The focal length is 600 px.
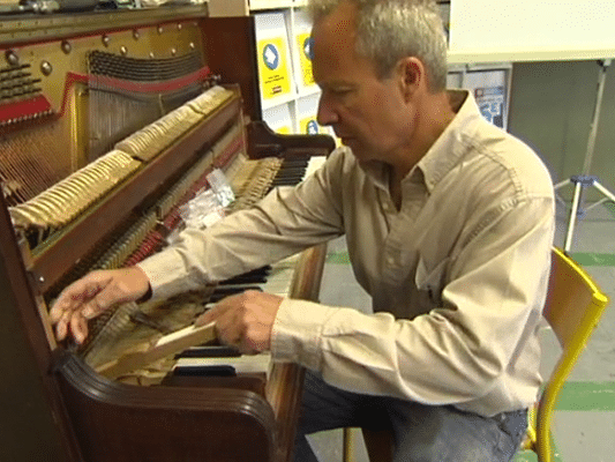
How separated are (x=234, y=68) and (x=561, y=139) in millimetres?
2762

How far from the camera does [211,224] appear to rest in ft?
4.87

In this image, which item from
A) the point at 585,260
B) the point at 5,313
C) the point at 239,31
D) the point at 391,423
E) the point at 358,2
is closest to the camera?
the point at 5,313

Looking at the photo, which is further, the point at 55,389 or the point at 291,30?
the point at 291,30

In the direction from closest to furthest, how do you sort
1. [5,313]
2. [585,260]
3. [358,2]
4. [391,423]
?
[5,313] < [358,2] < [391,423] < [585,260]

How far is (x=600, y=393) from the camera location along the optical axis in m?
2.28

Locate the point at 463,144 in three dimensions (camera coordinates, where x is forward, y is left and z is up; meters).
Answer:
(1.07, -0.28, 0.15)

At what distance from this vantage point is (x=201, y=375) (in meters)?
0.93

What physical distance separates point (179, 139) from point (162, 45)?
0.48 metres

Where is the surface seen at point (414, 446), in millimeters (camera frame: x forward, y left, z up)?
(1161, -208, -418)

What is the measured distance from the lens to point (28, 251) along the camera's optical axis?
2.43ft

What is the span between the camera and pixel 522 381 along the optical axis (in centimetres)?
118

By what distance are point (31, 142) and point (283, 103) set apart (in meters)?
2.46

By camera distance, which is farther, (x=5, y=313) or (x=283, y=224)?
(x=283, y=224)

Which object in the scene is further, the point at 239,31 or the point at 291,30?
the point at 291,30

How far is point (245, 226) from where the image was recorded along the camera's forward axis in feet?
4.44

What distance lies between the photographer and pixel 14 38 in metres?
1.04

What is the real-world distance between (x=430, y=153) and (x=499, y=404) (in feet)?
1.62

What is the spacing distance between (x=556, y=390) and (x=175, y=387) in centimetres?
86

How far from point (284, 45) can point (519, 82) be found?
166 cm

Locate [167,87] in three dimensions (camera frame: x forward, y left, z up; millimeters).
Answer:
(1752, 411, 423)

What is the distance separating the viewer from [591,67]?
3.90m

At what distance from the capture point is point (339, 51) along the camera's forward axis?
992mm
